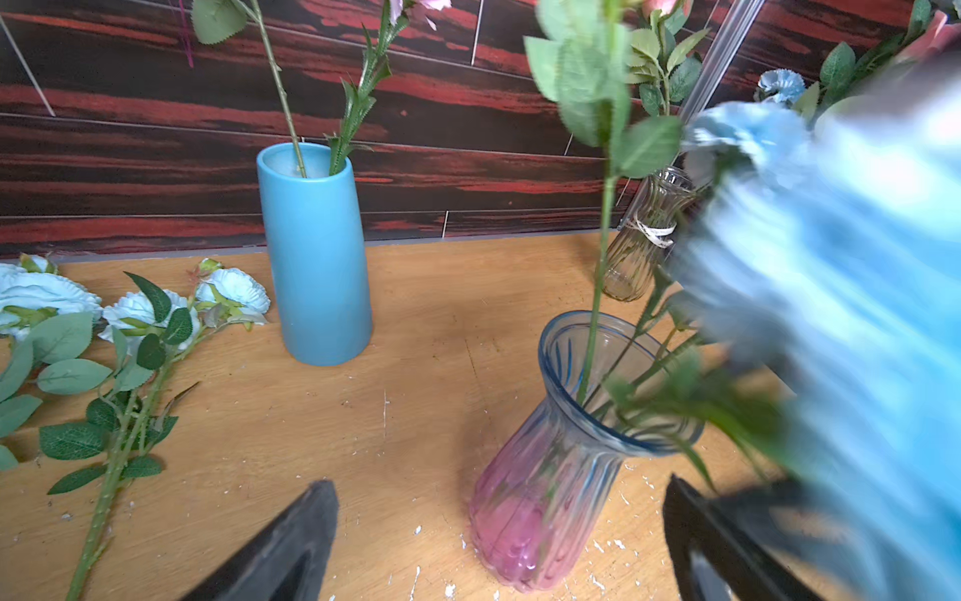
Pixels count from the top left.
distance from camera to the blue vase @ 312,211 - 0.284 meters
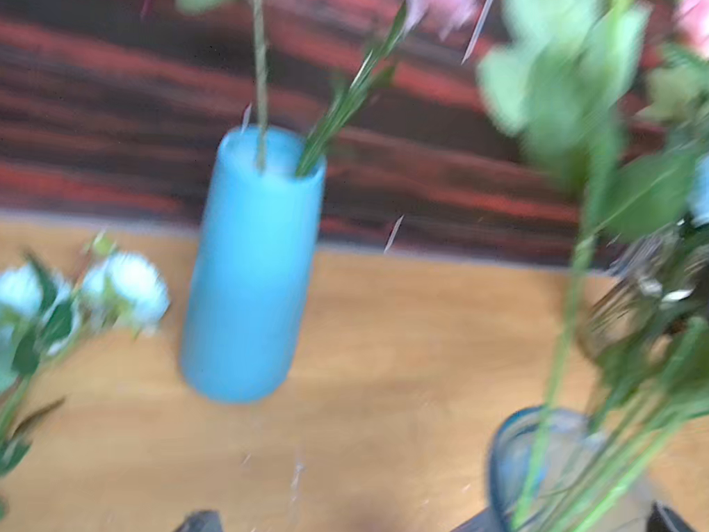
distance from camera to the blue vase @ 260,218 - 0.321 meters
